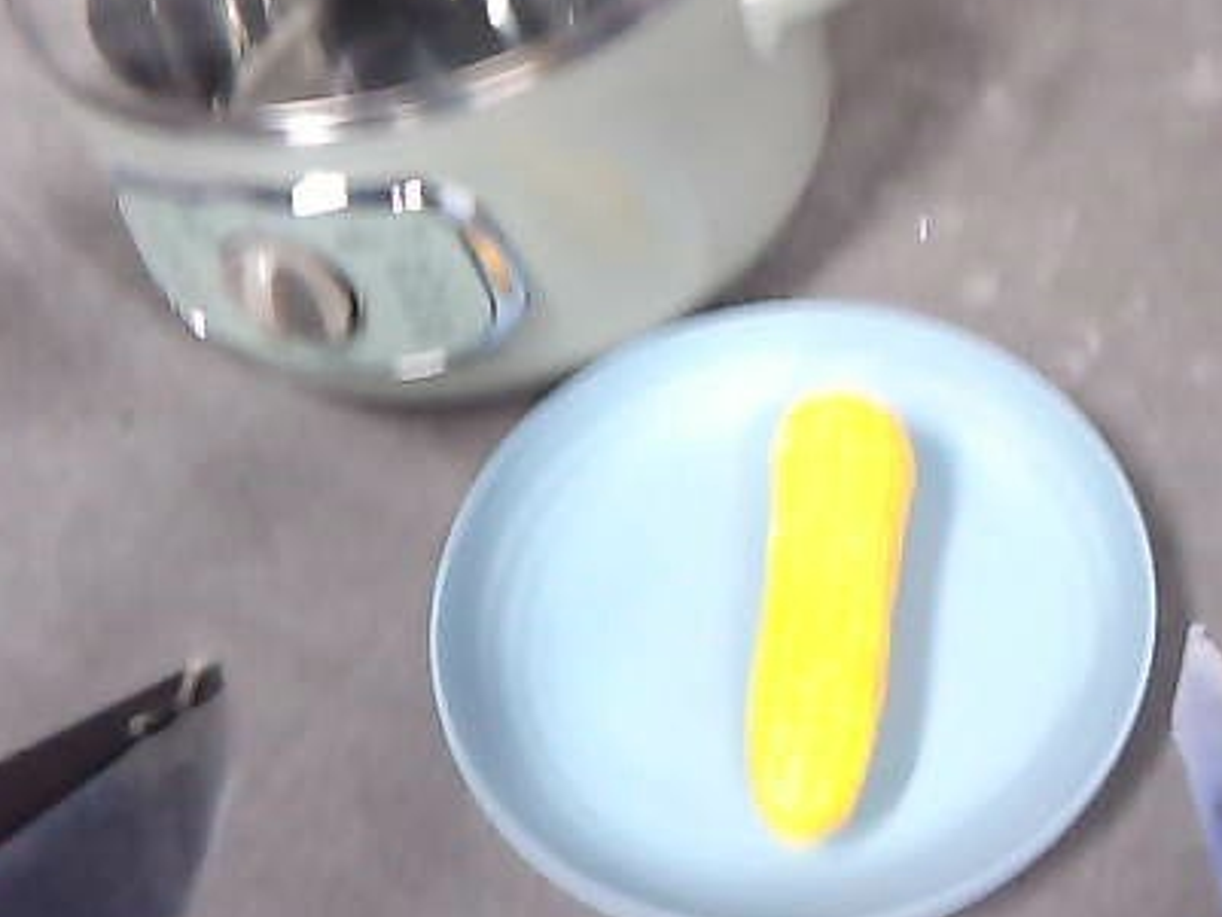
In camera coordinates, the yellow corn has a depth of 36.6 centimeters.
In camera coordinates, the light-blue plate has a depth of 40.3 centimeters.
In camera coordinates, the sage-green steamer has a depth of 38.0 centimeters.
The length of the yellow corn is about 12.8 centimeters.
